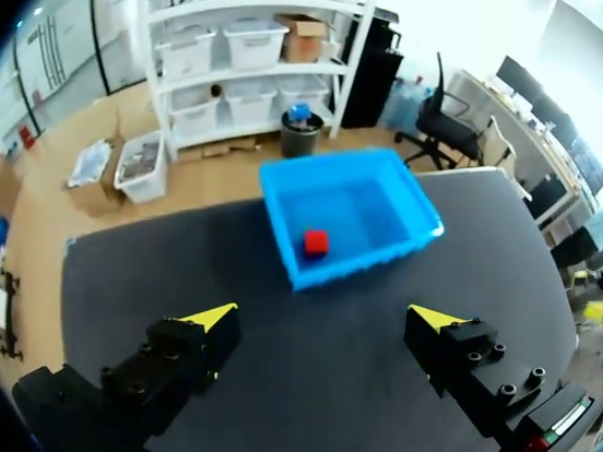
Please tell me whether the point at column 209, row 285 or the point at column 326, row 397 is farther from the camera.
the point at column 209, row 285
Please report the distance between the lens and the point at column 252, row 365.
approx. 241 millimeters
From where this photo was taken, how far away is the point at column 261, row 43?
approx. 827 millimeters
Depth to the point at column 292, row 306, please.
approx. 286 millimeters
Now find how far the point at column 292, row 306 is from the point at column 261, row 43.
approx. 1123 millimeters
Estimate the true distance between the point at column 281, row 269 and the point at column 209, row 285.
approx. 102 millimeters
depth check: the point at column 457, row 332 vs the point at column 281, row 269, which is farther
the point at column 281, row 269
